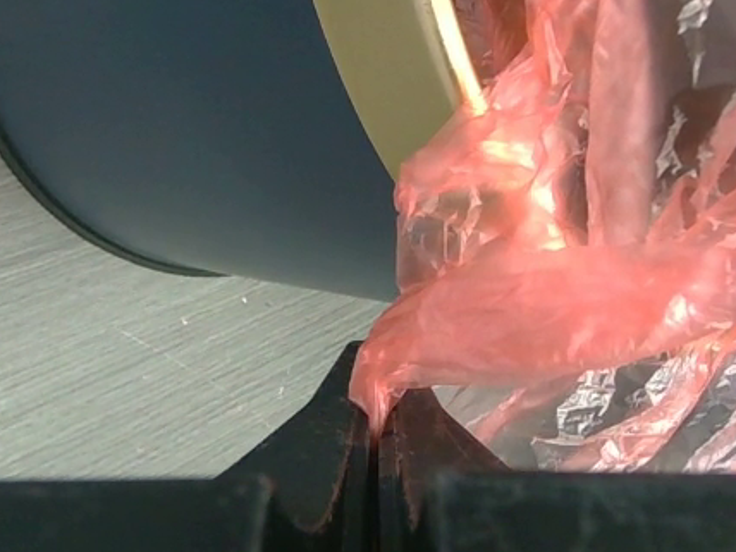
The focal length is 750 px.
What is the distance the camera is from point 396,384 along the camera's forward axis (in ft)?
0.364

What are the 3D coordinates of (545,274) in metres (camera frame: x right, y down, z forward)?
(0.027, 0.000, 0.110)

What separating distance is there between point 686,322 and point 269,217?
0.130 meters

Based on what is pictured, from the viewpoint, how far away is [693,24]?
114mm

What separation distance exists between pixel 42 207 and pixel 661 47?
28.5 centimetres

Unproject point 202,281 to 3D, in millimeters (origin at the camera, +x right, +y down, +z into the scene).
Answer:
(-83, 2, 379)

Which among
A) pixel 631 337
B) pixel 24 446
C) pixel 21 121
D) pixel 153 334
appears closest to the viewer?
pixel 631 337

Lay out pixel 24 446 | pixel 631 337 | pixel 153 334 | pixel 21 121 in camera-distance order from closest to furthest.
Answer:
pixel 631 337
pixel 21 121
pixel 24 446
pixel 153 334

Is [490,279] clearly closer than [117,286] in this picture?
Yes

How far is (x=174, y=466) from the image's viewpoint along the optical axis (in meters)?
0.379

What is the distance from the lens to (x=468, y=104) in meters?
0.117

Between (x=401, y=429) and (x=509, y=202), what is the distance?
0.040m

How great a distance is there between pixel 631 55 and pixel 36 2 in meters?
0.211

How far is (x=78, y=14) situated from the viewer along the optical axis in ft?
0.747

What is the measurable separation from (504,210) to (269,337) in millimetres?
305

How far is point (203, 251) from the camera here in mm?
280

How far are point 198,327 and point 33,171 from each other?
11.1cm

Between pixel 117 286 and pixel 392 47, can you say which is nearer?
pixel 392 47

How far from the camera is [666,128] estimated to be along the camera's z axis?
114mm

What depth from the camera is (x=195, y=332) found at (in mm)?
380

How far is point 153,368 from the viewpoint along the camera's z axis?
14.47 inches

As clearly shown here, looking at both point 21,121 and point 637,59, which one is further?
point 21,121

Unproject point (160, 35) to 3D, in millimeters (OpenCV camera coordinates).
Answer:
(-55, -64, 197)
